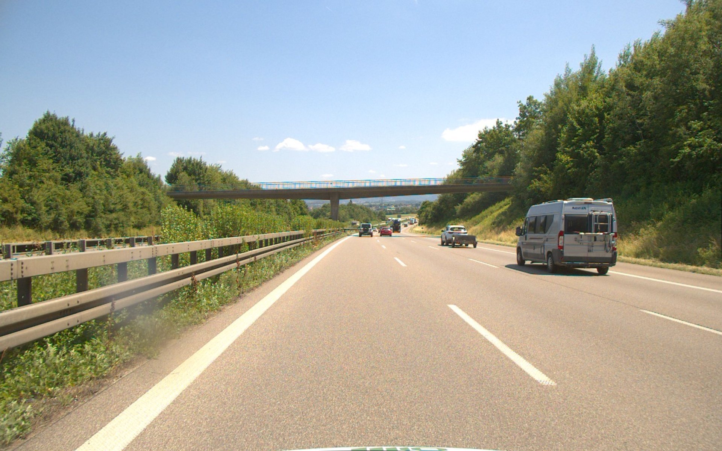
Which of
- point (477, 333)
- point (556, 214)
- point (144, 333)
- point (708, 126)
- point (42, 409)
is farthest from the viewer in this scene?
point (708, 126)

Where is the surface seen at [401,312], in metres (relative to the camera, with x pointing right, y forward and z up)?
(0.59, 10.48, -1.49)

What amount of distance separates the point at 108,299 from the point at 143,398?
251cm

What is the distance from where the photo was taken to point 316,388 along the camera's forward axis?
221 inches

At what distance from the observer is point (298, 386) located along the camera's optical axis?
5.69 metres

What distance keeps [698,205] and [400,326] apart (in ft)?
95.4

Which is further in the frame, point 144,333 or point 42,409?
point 144,333

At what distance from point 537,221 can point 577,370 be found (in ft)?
57.3

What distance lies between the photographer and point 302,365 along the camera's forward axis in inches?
257

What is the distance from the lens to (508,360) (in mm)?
6967

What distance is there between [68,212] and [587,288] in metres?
48.6

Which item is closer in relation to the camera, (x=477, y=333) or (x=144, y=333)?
(x=144, y=333)

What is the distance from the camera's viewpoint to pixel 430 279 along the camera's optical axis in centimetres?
1683

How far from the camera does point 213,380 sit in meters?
5.83

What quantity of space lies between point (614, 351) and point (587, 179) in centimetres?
5192

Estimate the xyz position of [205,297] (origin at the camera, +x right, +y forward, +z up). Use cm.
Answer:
(-279, 1048, -124)

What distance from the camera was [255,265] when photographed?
58.3ft

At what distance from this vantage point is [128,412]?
4775 mm

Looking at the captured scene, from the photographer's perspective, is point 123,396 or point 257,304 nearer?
point 123,396

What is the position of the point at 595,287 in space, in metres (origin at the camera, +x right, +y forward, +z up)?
(5.79, 15.43, -1.59)

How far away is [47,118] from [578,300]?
186 ft

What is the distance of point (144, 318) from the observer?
8.30 metres

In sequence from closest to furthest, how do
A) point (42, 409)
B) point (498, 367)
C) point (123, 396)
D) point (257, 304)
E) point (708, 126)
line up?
point (42, 409) → point (123, 396) → point (498, 367) → point (257, 304) → point (708, 126)
